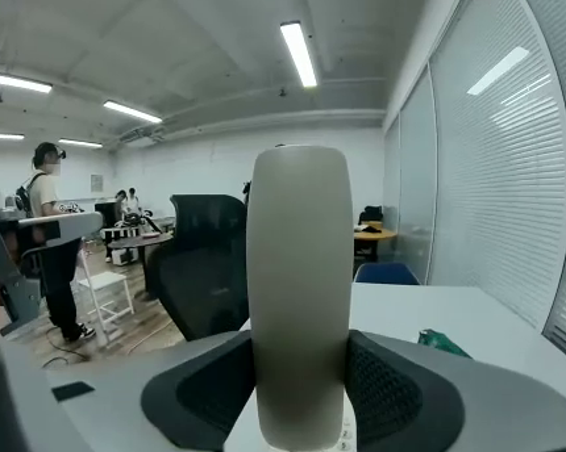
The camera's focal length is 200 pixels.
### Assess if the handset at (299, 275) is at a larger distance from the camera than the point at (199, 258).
no

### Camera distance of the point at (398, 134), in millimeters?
Roughly 2392 millimeters.

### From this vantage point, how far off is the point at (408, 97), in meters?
Around 1.82 meters.

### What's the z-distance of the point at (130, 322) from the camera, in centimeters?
Somewhere near 168 centimeters.

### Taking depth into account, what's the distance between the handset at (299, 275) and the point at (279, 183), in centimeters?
About 4 centimeters apart.

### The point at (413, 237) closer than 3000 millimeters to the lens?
yes

